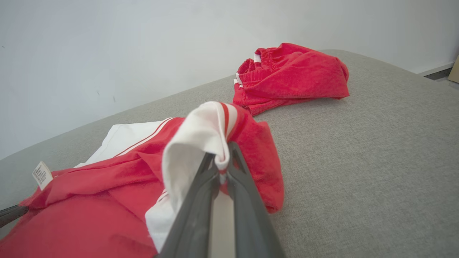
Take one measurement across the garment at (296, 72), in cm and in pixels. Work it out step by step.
Physical span ≈ 17.0 cm
Endpoints: (234, 85), (344, 64)
Span in the image = √((344 - 234)² + (85 - 64)²) = 112 px
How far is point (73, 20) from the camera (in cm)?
42.0
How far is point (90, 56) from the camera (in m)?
0.470
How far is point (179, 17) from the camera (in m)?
0.447
